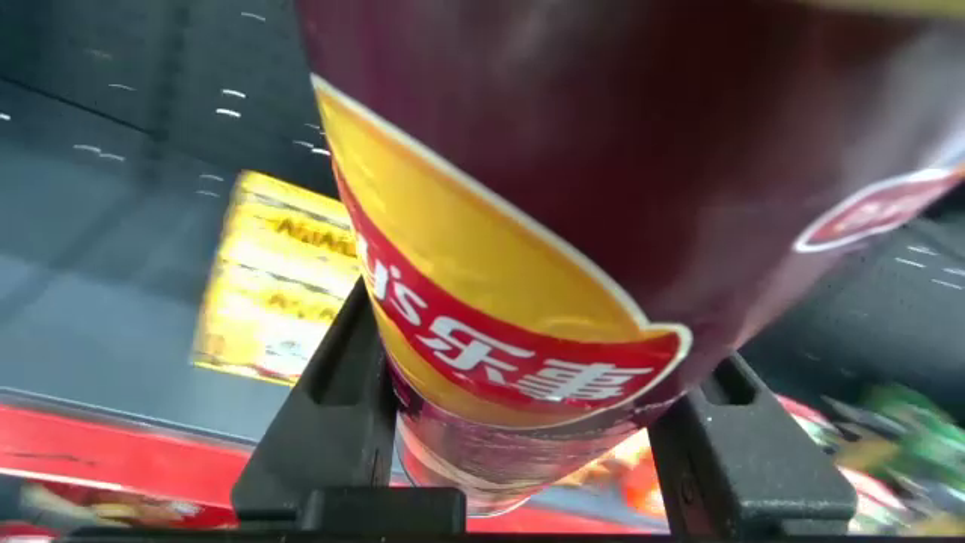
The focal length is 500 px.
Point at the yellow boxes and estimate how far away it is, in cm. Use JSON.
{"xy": [279, 287], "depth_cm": 33.8}
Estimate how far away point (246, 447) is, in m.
0.333
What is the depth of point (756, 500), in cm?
6.9
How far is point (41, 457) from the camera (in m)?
0.294
